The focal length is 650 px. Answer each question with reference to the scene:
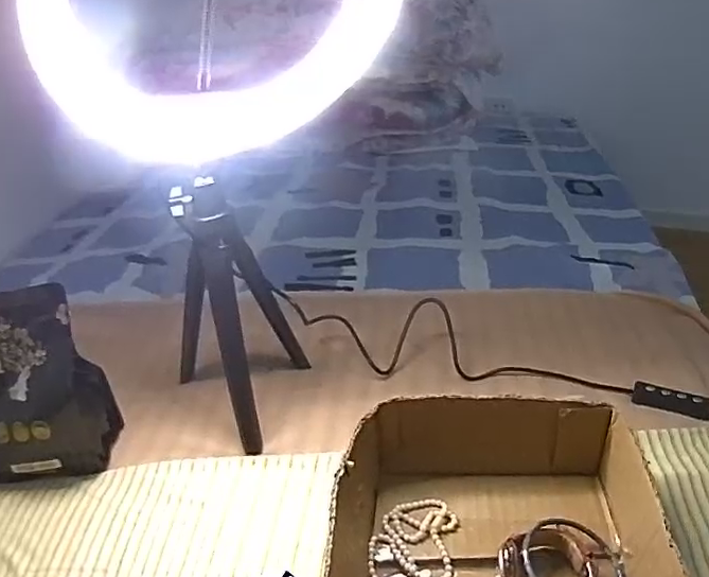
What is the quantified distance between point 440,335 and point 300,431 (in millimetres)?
176

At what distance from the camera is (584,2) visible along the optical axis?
147.9cm

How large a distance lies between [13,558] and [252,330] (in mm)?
322

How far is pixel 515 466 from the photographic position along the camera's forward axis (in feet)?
1.377

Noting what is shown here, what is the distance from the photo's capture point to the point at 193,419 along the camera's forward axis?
52.6 cm

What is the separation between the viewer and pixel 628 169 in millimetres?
1650

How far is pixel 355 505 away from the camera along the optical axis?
1.213 feet

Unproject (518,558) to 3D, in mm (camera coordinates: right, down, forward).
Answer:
(88, 150, 333)

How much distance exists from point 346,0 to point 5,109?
2.634ft

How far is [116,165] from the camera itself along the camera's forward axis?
1317 mm

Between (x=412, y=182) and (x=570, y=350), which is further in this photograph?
(x=412, y=182)

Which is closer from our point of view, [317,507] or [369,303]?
[317,507]

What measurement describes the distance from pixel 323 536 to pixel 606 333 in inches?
13.86

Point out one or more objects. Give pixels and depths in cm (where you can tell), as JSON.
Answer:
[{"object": "shallow cardboard box", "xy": [653, 528], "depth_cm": 30.9}, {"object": "small tripod", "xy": [223, 302], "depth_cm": 48.0}, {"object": "pale bead strand", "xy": [410, 542]}]

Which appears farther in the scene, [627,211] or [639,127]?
[639,127]

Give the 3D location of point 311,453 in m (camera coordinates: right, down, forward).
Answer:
(-0.035, 0.121, 0.477)

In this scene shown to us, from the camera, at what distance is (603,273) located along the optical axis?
0.737 metres

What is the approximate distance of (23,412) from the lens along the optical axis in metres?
0.442
